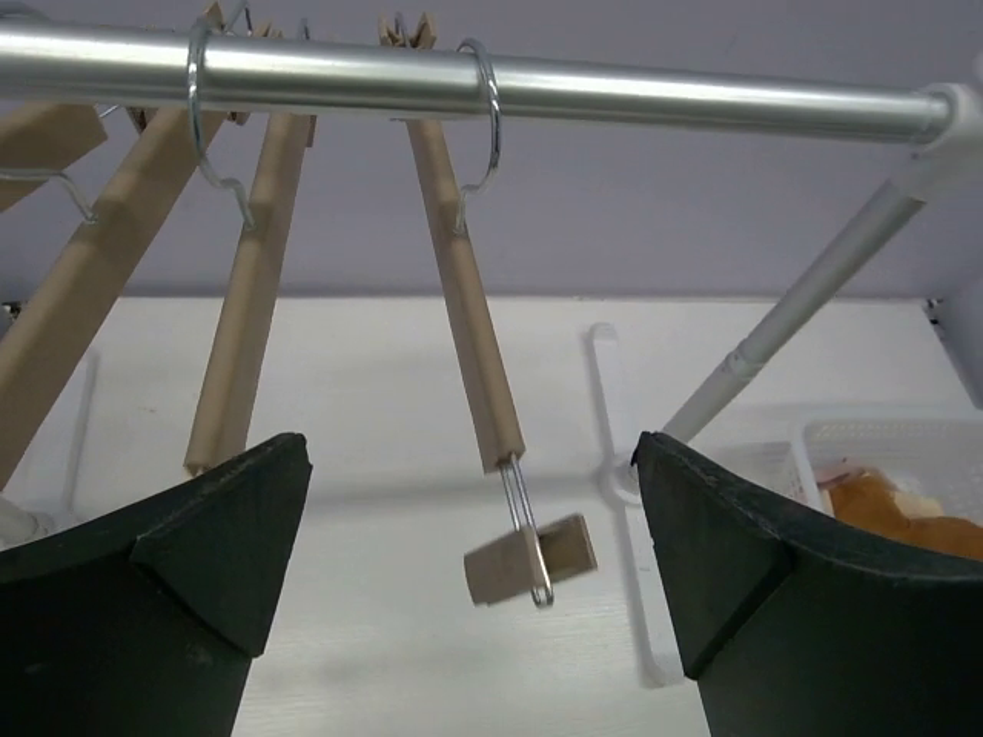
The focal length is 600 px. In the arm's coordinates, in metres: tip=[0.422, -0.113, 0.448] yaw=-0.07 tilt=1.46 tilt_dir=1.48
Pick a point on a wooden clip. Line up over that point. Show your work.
Wooden clip: pixel (530, 556)
Spot straight below the gripper: (395, 665)
Error right in the image ≈ 0.028 m
Error up in the image ≈ -0.011 m, ignoring height (the point only appears above the landing spot because of the viewpoint)
Image right, in the arm's axes = (cos(yaw), sin(yaw)) = (cos(-0.07), sin(-0.07)) = (0.998, -0.070)
Image up, in the arm's axes = (-sin(yaw), cos(yaw)) = (0.070, 0.998)
Move = error right × image right + error up × image up = 0.028 × (0.998, -0.070) + (-0.011) × (0.070, 0.998) = (0.027, -0.013) m
Target = tip + move = (0.422, -0.113) + (0.027, -0.013) = (0.449, -0.126) m
Length of the move = √(0.027² + (-0.013)²) = 0.030 m
Lined up already (within 0.02 m)? 0.030 ≥ 0.02, so no
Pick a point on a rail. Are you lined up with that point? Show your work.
Rail: pixel (615, 94)
Spot straight below the gripper: (395, 665)
Error right in the image ≈ 0.040 m
Error up in the image ≈ 0.112 m
Image right, in the arm's axes = (cos(yaw), sin(yaw)) = (cos(-0.07), sin(-0.07)) = (0.998, -0.070)
Image up, in the arm's axes = (-sin(yaw), cos(yaw)) = (0.070, 0.998)
Move = error right × image right + error up × image up = 0.040 × (0.998, -0.070) + 0.112 × (0.070, 0.998) = (0.048, 0.109) m
Target = tip + move = (0.422, -0.113) + (0.048, 0.109) = (0.470, -0.004) m
Length of the move = √(0.048² + 0.109²) = 0.119 m
Lined up (within 0.02 m)? 0.119 ≥ 0.02, so no
